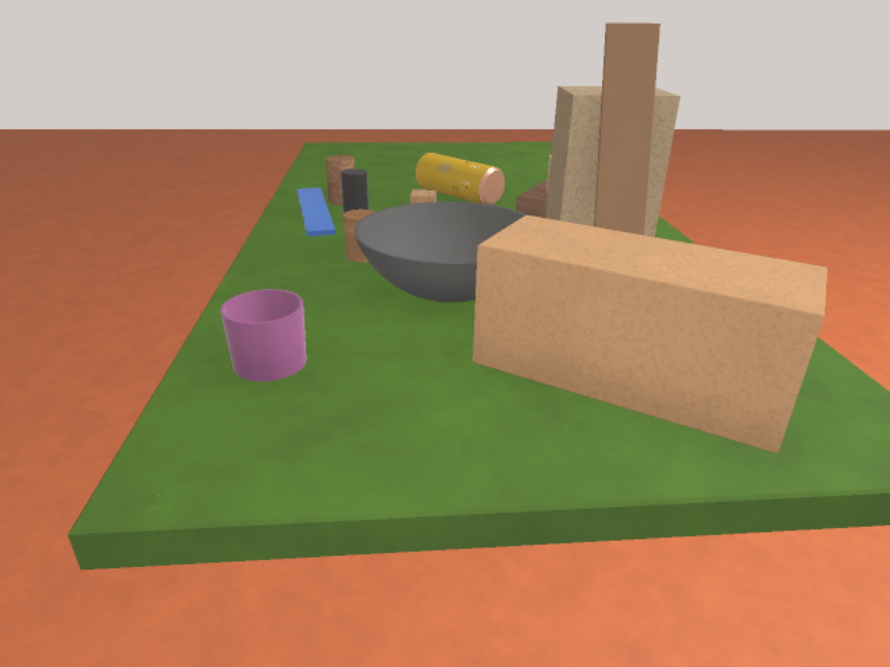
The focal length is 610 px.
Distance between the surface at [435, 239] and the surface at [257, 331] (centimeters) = 28
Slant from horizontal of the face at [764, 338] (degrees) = 90
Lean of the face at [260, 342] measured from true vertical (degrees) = 2
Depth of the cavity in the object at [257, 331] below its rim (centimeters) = 5
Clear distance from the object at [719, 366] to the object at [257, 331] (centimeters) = 13
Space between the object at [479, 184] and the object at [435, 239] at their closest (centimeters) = 18
